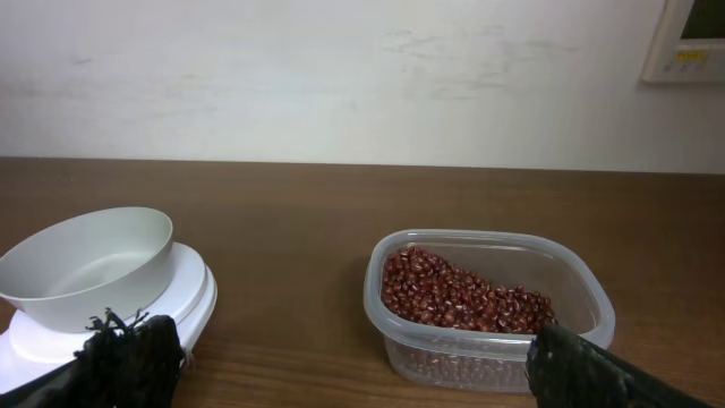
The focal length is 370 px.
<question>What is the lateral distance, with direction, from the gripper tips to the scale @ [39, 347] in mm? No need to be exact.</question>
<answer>left 234mm</answer>
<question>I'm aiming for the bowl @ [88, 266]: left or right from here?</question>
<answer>left</answer>
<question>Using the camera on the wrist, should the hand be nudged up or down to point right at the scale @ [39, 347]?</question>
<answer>down</answer>
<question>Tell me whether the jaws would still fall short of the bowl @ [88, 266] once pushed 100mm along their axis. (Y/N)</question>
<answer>Y</answer>
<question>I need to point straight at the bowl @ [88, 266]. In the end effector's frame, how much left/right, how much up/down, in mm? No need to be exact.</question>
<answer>left 246mm / down 118mm</answer>
